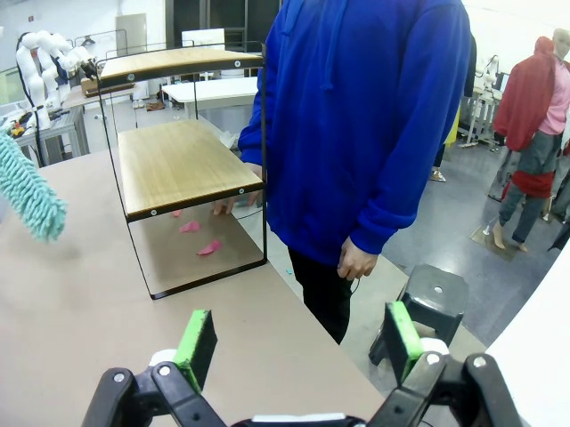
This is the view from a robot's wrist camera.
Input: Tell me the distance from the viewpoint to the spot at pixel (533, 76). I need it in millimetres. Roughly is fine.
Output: Depth: 1335mm.
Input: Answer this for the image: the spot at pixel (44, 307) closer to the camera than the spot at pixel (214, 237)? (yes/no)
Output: Yes
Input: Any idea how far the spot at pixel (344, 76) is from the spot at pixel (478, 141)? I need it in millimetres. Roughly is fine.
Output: I get 4525mm.
